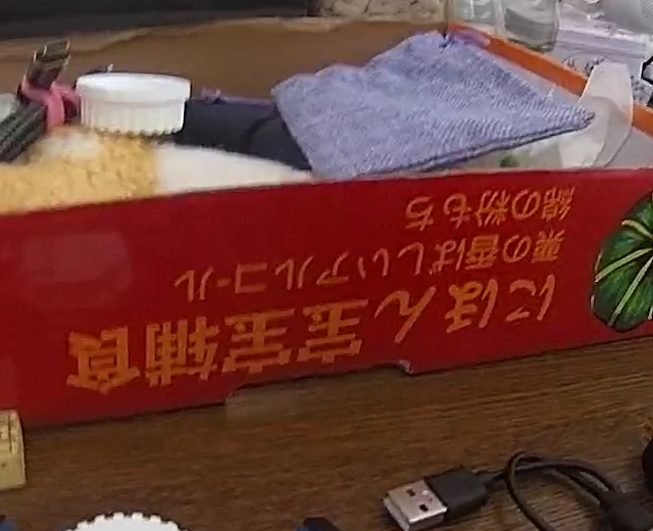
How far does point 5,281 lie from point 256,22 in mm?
261

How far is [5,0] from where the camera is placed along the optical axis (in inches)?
17.13

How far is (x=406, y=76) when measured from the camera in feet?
1.09

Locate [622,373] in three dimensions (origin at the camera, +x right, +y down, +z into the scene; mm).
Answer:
(107, 35, 256)

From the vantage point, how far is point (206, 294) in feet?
0.65

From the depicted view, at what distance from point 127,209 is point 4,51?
22.9 cm

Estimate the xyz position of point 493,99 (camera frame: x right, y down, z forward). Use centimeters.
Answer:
(6.7, -6.5, 29.0)

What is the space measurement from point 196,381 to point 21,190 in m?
0.07

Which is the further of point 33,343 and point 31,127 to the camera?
point 31,127

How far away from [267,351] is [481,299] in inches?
2.72

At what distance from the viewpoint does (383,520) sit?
18.7 cm

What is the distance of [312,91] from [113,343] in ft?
0.54

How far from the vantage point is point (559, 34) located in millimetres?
538

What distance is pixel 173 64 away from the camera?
1.274 ft

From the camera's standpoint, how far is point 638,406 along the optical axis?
0.24 meters

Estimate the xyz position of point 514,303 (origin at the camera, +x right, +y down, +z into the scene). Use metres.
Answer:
(0.061, 0.011, 0.241)

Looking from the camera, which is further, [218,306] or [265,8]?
[265,8]

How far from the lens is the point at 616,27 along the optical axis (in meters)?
0.66

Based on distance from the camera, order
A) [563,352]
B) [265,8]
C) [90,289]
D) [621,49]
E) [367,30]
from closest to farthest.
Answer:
[90,289] < [563,352] < [367,30] < [265,8] < [621,49]

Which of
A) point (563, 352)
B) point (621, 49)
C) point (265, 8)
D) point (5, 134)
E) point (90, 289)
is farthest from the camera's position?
point (621, 49)

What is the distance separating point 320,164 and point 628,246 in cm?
10.8

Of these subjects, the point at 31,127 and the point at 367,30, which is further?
the point at 367,30

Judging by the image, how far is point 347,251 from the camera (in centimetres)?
20.6
